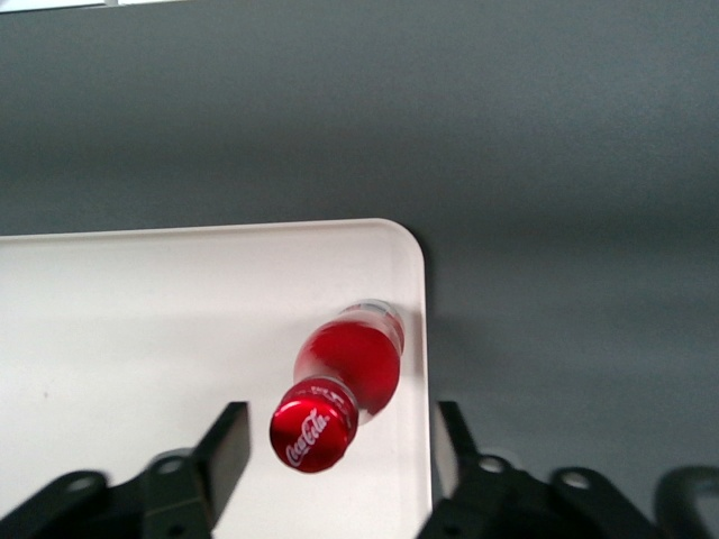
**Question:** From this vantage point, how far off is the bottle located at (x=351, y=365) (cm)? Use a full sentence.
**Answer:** The bottle located at (x=351, y=365) sits 19 cm from the camera.

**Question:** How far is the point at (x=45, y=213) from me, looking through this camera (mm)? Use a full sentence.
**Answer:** Measured from the camera, the point at (x=45, y=213) is 349 mm away.

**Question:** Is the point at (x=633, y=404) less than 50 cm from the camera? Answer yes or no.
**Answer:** yes

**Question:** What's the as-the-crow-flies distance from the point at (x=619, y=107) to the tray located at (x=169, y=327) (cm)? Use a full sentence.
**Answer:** The 3D distance between the point at (x=619, y=107) and the tray located at (x=169, y=327) comes to 38 cm.

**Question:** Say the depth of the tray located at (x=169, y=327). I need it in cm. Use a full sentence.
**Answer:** The tray located at (x=169, y=327) sits 34 cm from the camera.

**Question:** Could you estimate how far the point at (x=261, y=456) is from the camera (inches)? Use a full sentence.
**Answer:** Measured from the camera, the point at (x=261, y=456) is 13 in away.

